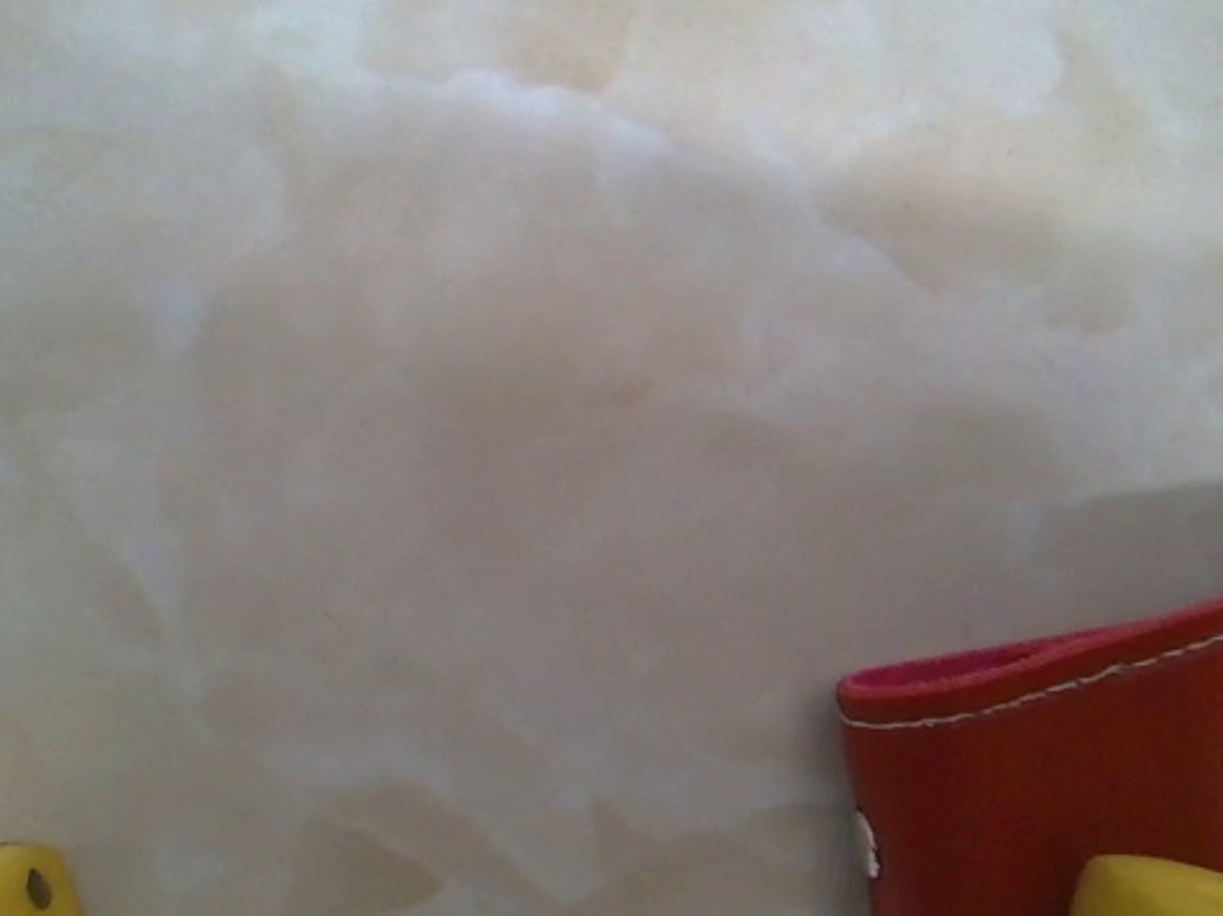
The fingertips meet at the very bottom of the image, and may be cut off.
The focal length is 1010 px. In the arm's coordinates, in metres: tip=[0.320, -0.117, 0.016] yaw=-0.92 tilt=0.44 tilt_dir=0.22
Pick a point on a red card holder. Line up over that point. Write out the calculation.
Red card holder: pixel (1216, 735)
Spot straight below the gripper: (554, 873)
Error right in the picture ~ 0.062 m
Error up in the picture ~ 0.015 m
Picture right, in the arm's axes = (cos(yaw), sin(yaw)) = (cos(-0.92), sin(-0.92)) = (0.606, -0.796)
Picture up, in the arm's axes = (-sin(yaw), cos(yaw)) = (0.796, 0.606)
Move = error right * picture right + error up * picture up = 0.062 * (0.606, -0.796) + 0.015 * (0.796, 0.606) = (0.050, -0.040) m
New position = tip + move = (0.320, -0.117) + (0.050, -0.040) = (0.370, -0.157) m
Length of the move = sqrt(0.050**2 + (-0.040)**2) = 0.064 m
Lined up to begin with (within 0.02 m)? 0.064 >= 0.02, so no
